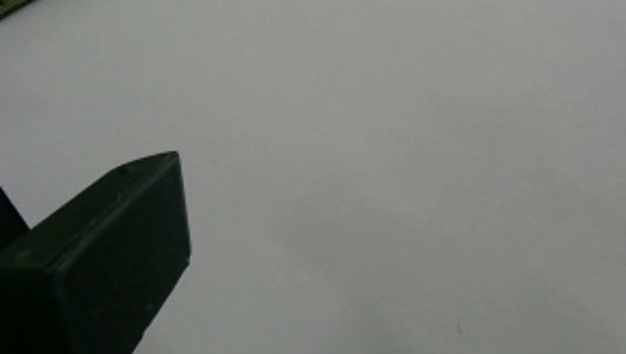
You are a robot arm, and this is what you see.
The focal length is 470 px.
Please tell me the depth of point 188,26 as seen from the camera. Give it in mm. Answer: 332
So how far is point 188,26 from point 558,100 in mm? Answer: 245
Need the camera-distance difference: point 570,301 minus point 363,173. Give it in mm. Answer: -55
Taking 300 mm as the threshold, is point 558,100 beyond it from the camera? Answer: no
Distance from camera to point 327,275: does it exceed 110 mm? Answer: yes
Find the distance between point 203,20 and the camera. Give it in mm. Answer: 333
